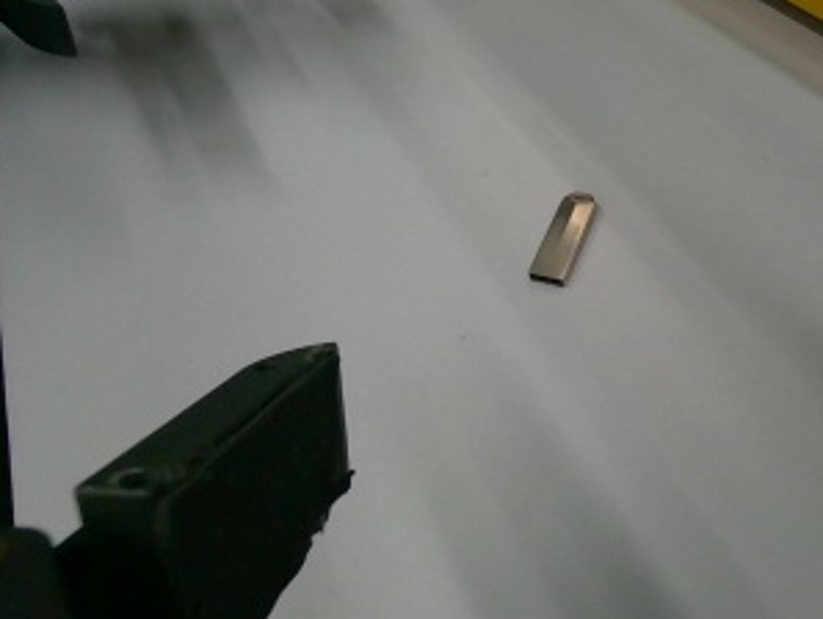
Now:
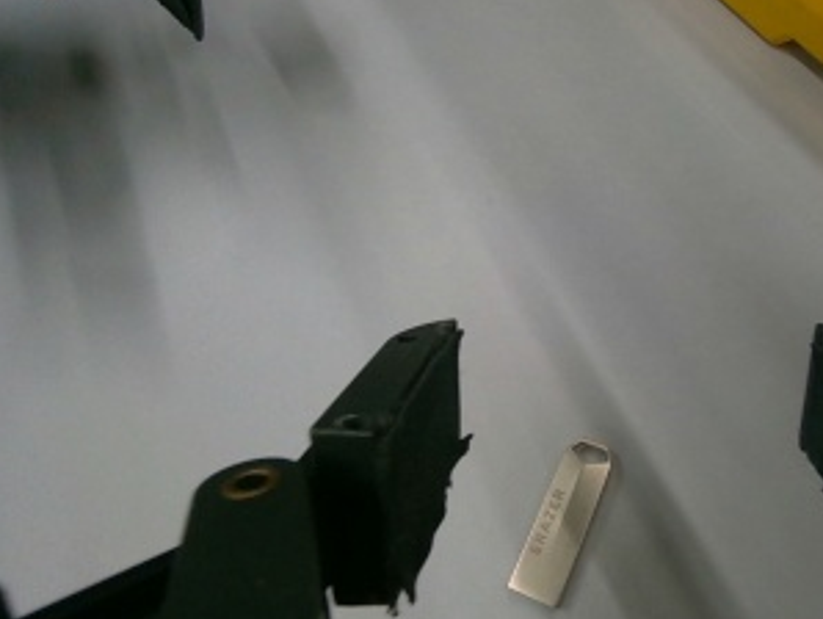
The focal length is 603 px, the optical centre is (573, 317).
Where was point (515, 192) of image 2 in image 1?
[519, 73]
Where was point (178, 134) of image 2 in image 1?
[258, 60]
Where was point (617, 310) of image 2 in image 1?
[599, 132]
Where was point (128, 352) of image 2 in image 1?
[241, 187]
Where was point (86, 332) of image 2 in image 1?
[208, 179]
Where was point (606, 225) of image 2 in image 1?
[587, 86]
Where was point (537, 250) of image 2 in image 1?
[538, 103]
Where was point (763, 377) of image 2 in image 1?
[704, 158]
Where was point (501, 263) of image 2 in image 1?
[513, 113]
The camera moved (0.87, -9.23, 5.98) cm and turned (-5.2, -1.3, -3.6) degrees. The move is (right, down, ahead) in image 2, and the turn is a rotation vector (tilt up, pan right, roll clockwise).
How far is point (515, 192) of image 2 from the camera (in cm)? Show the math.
Match in image 1: (519, 73)
Lens distortion: small
Without the rotation = (519, 73) rotated by (5.2, 1.3, 3.6) degrees = (549, 5)
Shift in y = 5 - 192 = -187 px
Pixels from centre = 5 - 317 = -312 px
Depth = (focal length * move down - pixels from centre * move ahead) / shift = (603 * (-9.23) - (-312) * 5.98) / (-187) = (-5565.69 - (-1865.76)) / (-187) = -3699.93 / (-187) = 19.8 cm
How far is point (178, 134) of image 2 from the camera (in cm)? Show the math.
Match in image 1: (258, 60)
Lens distortion: small
Without the rotation = (258, 60) rotated by (5.2, 1.3, 3.6) degrees = (280, -24)
Shift in y = -24 - 134 = -158 px
Pixels from centre = -24 - 317 = -341 px
Depth = (focal length * move down - pixels from centre * move ahead) / shift = (603 * (-9.23) - (-341) * 5.98) / (-158) = (-5565.69 - (-2039.18)) / (-158) = -3526.51 / (-158) = 22.3 cm
